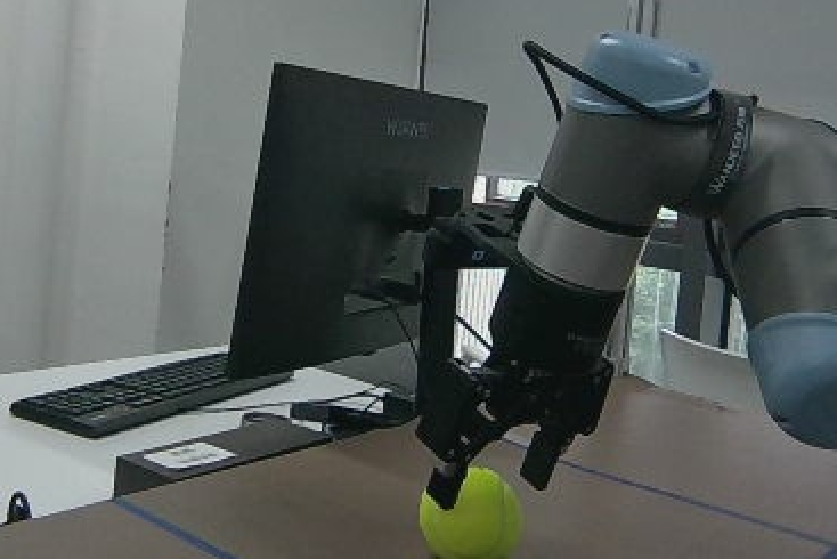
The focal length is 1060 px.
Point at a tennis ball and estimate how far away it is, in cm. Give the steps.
Location: (470, 535)
Edges: (428, 545), (516, 498)
Size in the image = √((516 - 428)² + (545 - 498)²) = 100 px
Real size ≈ 6.7 cm
Depth = focal length × real size / size in the image = 1060 × 6.7 / 100 = 71.0 cm
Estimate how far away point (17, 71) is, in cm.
252.5
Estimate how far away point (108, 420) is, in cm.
125.7
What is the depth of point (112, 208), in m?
2.49
